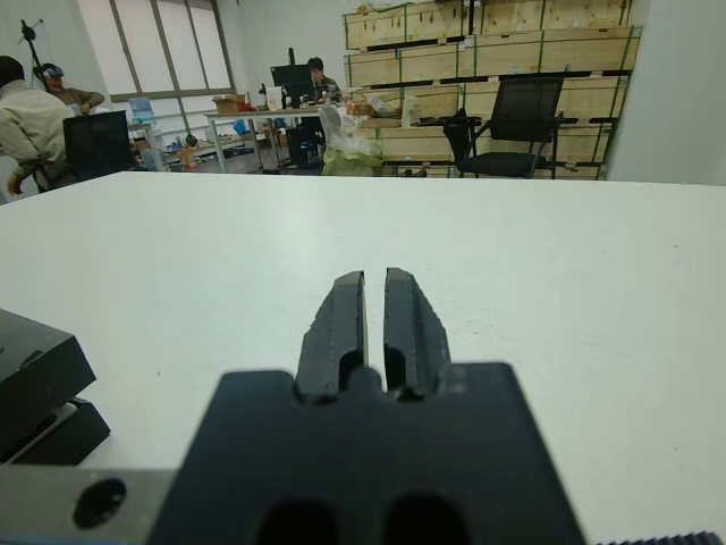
The camera sees the surface at [116, 392] at a depth of 7.3 inches.
Between the surface at [518, 242] and the person at pixel [27, 119], the distance is 100.0 inches.
Weighing the person at pixel [27, 119] against the surface at [644, 518] for camera distance, the nearer is the surface at [644, 518].
From the viewpoint of this photo, the surface at [518, 242] is 12.7 inches away.
Of the surface at [404, 250] and the surface at [95, 57], the one sitting further away is the surface at [95, 57].
Looking at the surface at [248, 130] and the surface at [72, 388], the one further back is the surface at [248, 130].
Between the surface at [116, 392] and the surface at [72, 388], the distance is 1.8 inches.
